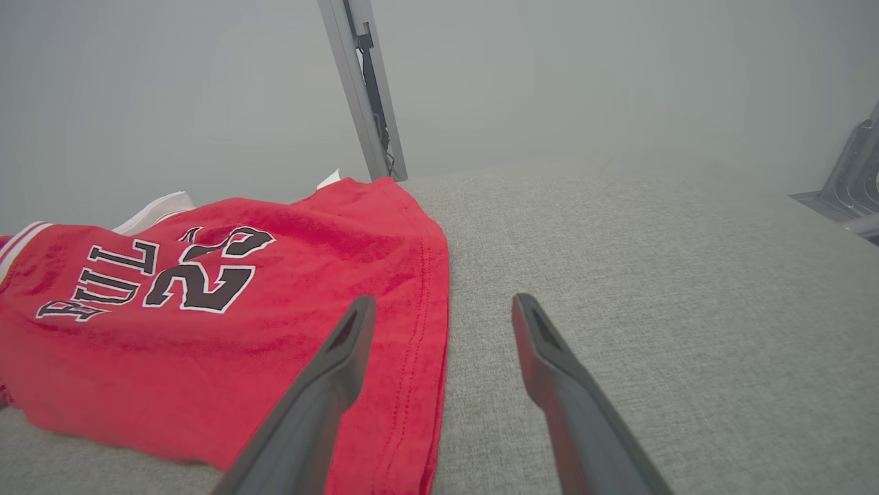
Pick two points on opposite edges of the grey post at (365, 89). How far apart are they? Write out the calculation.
Physical size ≈ 7.4 cm
Opposite edges: (344, 94), (388, 84)
Size in the image = sqrt((388 - 344)^2 + (94 - 84)^2) = 45 px
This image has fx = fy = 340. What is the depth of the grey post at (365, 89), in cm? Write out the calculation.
Distance from the camera = focal length * physical size / size in the image = 340 * 7.4 / 45 = 55.9 cm
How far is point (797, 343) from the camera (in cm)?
15.1
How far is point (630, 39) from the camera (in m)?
0.527
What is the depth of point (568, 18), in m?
0.510
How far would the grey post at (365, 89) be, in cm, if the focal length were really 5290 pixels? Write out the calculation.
Distance from the camera = focal length * physical size / size in the image = 5290 * 7.4 / 45 = 869.9 cm
